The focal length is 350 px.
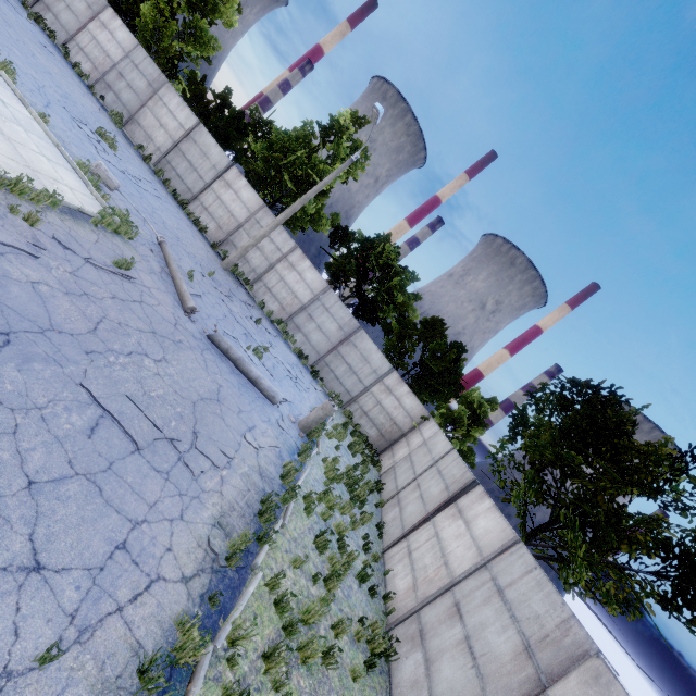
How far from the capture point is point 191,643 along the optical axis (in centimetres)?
392

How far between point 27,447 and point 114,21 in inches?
1058

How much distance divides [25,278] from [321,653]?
7.95 metres

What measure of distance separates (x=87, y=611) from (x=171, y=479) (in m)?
2.18

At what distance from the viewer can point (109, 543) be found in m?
4.12

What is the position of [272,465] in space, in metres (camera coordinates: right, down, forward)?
(-1.88, 2.94, 8.67)

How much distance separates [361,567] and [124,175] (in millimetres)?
16681

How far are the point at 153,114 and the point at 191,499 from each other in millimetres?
22448

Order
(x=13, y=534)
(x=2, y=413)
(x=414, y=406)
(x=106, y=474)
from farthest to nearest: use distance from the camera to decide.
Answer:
(x=414, y=406) → (x=106, y=474) → (x=2, y=413) → (x=13, y=534)

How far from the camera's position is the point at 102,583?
379 cm

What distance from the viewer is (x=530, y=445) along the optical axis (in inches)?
443

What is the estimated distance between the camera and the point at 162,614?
4.10 m

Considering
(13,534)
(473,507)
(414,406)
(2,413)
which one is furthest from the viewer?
(414,406)

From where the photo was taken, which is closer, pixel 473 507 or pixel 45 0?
pixel 473 507

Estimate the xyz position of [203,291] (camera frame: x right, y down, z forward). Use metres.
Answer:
(-5.39, -2.09, 13.02)

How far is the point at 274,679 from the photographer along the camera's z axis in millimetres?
4684

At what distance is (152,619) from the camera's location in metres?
3.98

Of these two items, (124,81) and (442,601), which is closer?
(442,601)

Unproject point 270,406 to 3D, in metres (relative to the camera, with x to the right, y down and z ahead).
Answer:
(-2.48, 1.86, 11.12)

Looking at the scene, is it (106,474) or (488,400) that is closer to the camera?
(106,474)

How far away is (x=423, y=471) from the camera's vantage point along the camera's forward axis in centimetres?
1363

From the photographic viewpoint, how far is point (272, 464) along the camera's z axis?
343 inches

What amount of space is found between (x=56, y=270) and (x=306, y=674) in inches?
323
